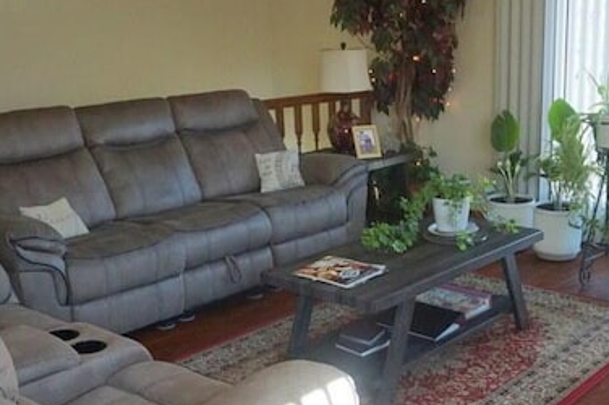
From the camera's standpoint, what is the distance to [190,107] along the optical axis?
477 cm

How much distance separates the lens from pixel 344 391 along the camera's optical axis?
189 cm

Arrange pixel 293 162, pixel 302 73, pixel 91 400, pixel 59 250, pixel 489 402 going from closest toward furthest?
pixel 91 400 → pixel 489 402 → pixel 59 250 → pixel 293 162 → pixel 302 73

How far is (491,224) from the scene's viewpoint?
11.9 feet

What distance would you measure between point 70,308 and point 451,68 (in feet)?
9.84

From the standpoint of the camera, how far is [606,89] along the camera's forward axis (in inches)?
175

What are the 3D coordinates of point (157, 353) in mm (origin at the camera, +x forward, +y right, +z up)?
(3675, -659, -686)

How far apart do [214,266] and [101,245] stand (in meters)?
0.59

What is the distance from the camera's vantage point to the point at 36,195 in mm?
3997

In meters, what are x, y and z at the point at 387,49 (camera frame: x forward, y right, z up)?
(5.34, 0.56, 1.01)

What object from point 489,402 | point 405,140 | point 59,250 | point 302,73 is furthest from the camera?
point 302,73

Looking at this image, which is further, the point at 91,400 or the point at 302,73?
the point at 302,73

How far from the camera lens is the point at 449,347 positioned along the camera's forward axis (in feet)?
11.4

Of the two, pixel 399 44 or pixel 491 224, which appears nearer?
pixel 491 224

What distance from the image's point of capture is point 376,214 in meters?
5.44

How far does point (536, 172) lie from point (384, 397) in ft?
8.40

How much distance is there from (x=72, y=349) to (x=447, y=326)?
61.7 inches

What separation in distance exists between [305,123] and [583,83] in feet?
8.24

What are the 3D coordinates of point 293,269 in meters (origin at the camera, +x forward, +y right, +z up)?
(3.23, -0.04, -0.27)

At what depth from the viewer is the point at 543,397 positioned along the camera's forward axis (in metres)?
2.97

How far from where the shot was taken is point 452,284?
422cm

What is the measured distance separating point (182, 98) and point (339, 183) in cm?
105

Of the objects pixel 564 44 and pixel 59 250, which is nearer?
pixel 59 250
